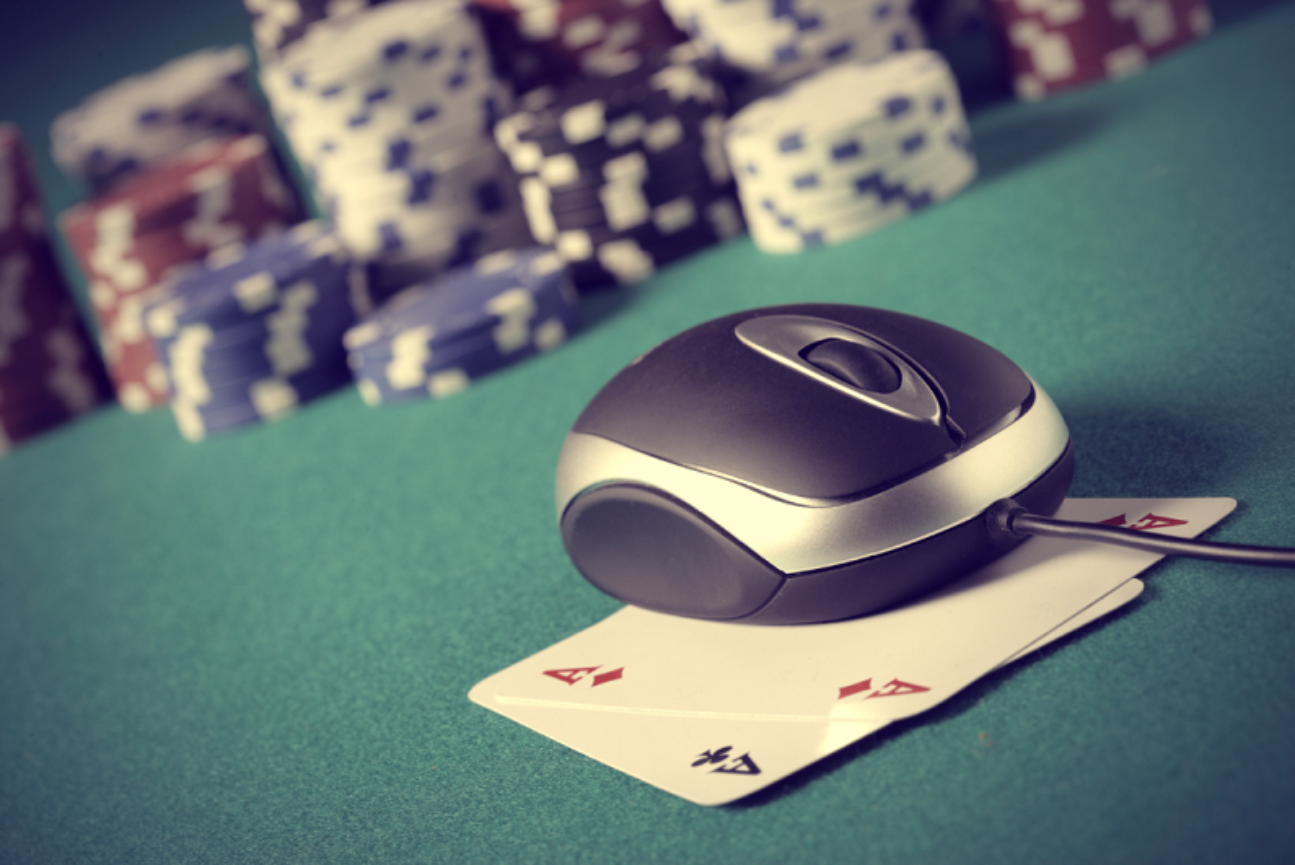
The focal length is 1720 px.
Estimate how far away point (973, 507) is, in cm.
18.6
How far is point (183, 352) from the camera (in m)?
0.314
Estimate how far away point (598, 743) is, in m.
0.190
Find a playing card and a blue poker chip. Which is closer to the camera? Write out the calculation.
Playing card: pixel (810, 668), depth ≈ 18.9 cm
Blue poker chip: pixel (463, 326), depth ≈ 29.4 cm
Depths: 18.9 < 29.4
Answer: playing card
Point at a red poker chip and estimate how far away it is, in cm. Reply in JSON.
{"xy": [175, 188], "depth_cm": 34.8}
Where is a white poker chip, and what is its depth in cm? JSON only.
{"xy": [849, 152], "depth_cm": 29.2}
